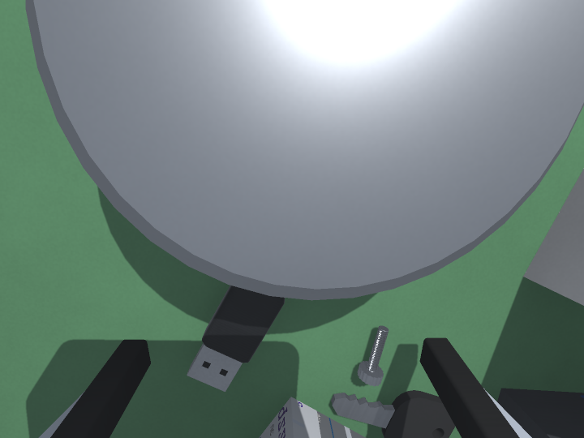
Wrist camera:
**Need depth of the USB stick near [234, 335] from the camera.**
About 77mm

**Tell me how far into the scene the key near [399, 415] sits, measured from the camera.**
About 92mm

**What's the difference between how far the bolt near [371, 366] is and how far the can near [314, 126] is from the camera?**
About 44mm

**Determine whether point [109, 268] is positioned at a distance of less than 200mm from the camera.**
Yep

**What is the depth value of point [105, 239]?**
About 78mm

**Range to point [278, 346]?**
About 88mm

**I want to know how far point [568, 381] is from the camera.**
About 96mm

**Checking: how far is point [93, 233] from my camera right now?**
About 78mm

